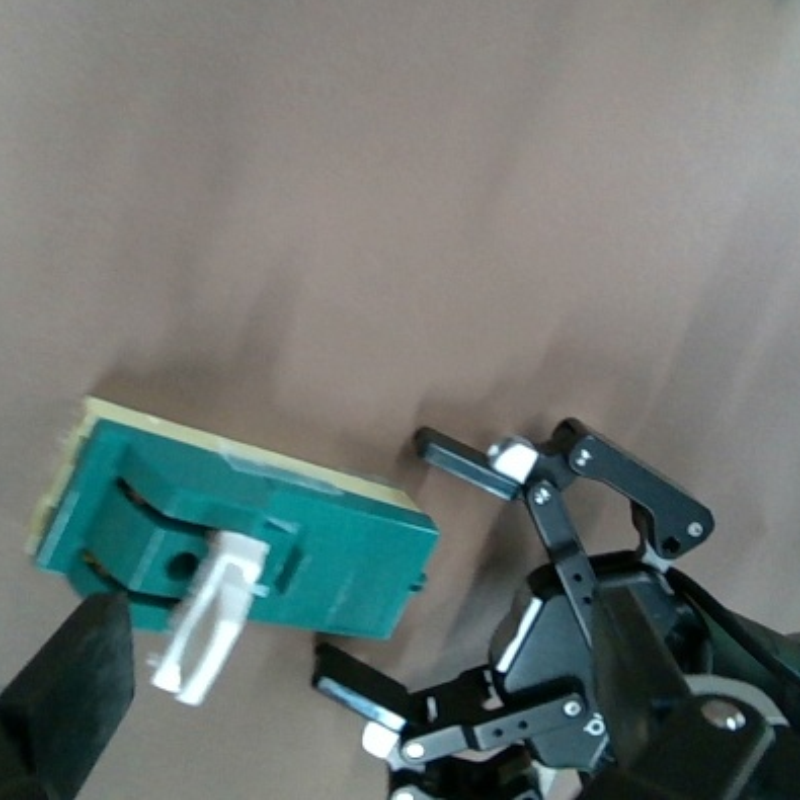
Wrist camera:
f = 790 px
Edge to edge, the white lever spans 0.017 m.
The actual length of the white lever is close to 0.044 m.
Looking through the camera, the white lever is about 0.209 m away.
